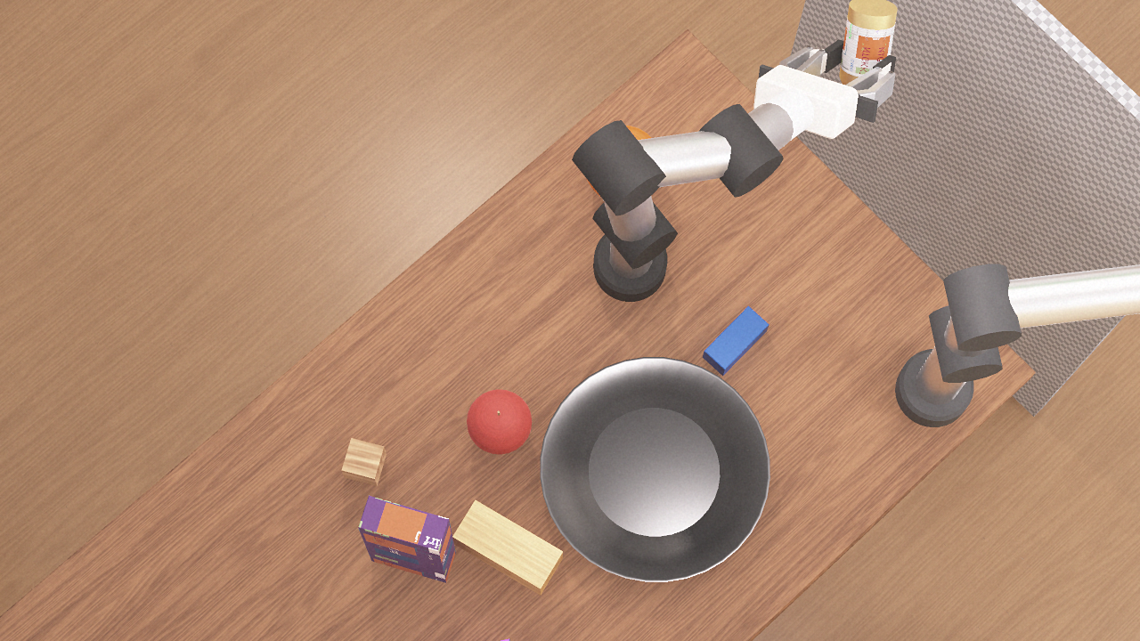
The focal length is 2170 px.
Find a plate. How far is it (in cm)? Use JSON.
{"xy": [655, 469], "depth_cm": 227.9}
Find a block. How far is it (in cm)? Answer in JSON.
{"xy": [736, 341], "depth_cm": 229.7}
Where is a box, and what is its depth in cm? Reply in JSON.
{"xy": [408, 539], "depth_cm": 207.8}
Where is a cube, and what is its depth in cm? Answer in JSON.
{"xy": [363, 462], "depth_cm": 224.4}
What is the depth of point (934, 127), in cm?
271.9
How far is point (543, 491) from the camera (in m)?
2.25
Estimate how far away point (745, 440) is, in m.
2.28
